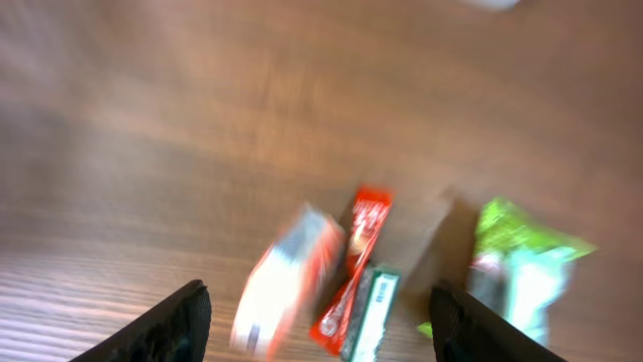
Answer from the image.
Measured at the fingertips, my distance to the red packet at pixel (374, 200) is 8.3 inches.
